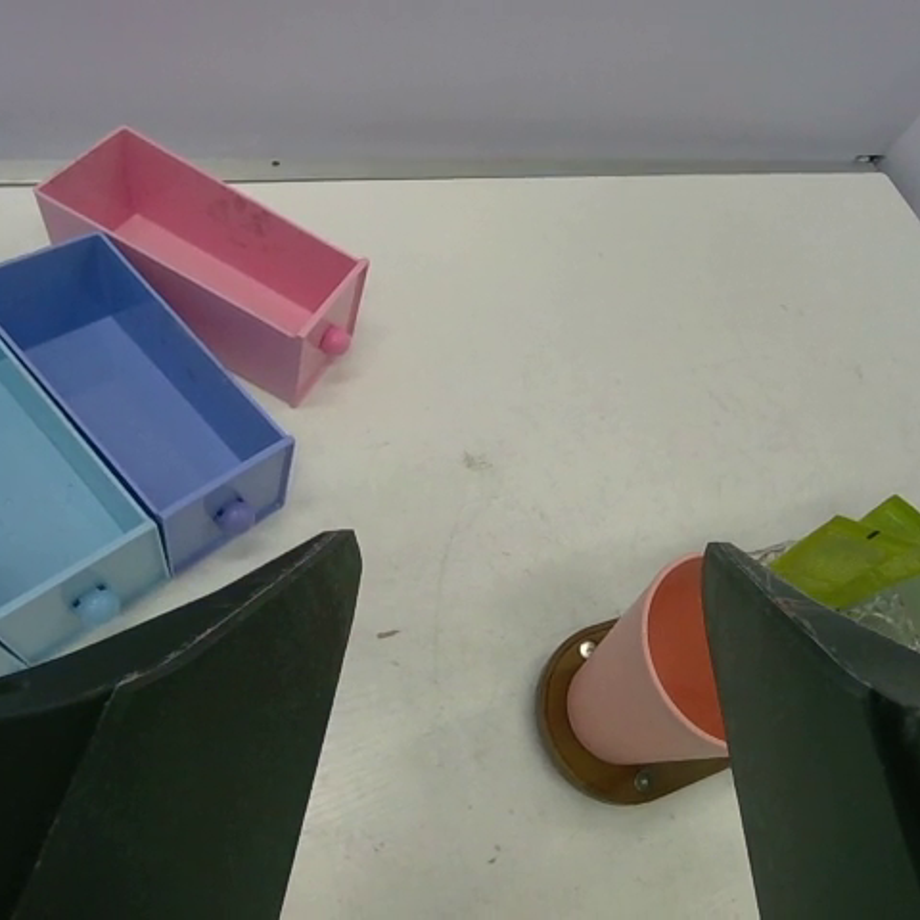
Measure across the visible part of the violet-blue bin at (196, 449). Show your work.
Real size ≈ 17.8 cm
Edges: (42, 250), (248, 527)
Size in the image = √((248 - 42)² + (527 - 250)²) = 345 px
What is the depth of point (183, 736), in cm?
8.2
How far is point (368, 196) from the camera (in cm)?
58.3
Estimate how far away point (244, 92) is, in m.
0.53
